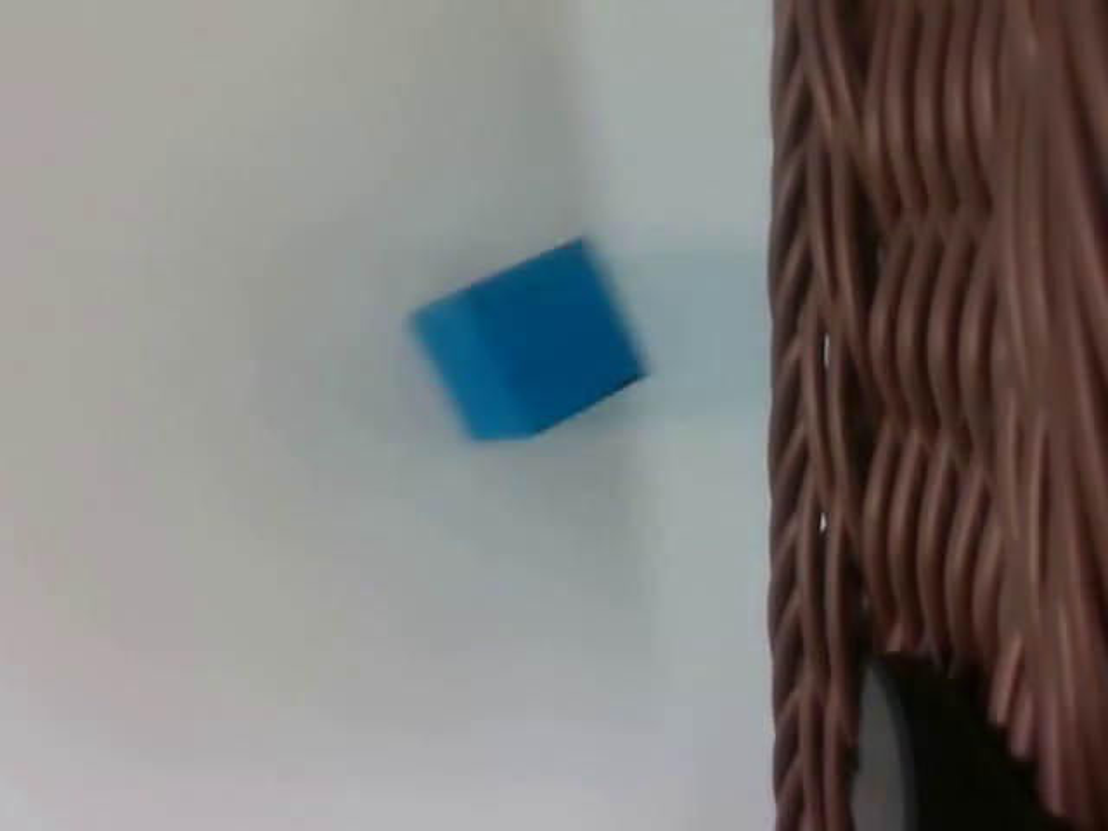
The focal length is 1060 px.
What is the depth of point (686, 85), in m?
0.42
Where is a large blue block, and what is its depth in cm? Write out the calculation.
Location: (528, 345)
Edge pixels: (445, 385), (617, 308)
Size in pixels = √((617 − 445)² + (385 − 308)²) = 188 px
Physical size ≈ 6.3 cm
Depth = focal length × physical size / size in pixels = 1060 × 6.3 / 188 = 35.5 cm
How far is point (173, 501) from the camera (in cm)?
32.2
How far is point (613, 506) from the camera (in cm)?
39.2
